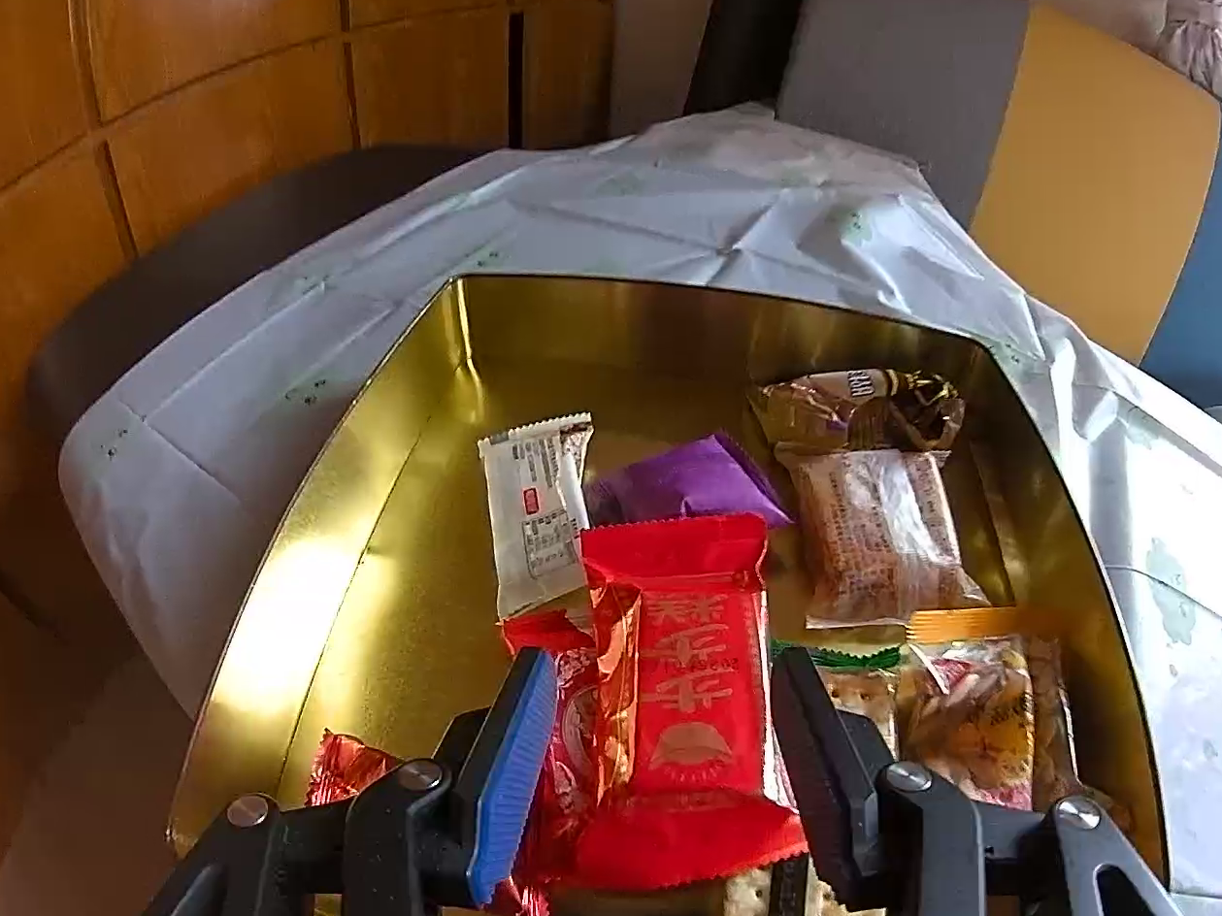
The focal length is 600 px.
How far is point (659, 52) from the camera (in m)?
1.09
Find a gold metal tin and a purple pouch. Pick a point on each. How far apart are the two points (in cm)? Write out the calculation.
Gold metal tin: at (365, 494), depth ≈ 21.3 cm
Purple pouch: at (690, 484), depth ≈ 21.2 cm
Gap across the image ≈ 12.6 cm
Depth gap = 21.3 − 21.2 = 0.1 cm
Straight-line distance = √(gap across the image² + depth gap²) = √(12.6² + 0.1²) = 12.6 cm
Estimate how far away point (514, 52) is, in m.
0.86
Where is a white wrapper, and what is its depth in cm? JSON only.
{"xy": [535, 508], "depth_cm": 21.8}
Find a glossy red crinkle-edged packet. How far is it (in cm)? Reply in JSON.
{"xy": [690, 698], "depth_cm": 15.2}
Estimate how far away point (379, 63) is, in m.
0.63
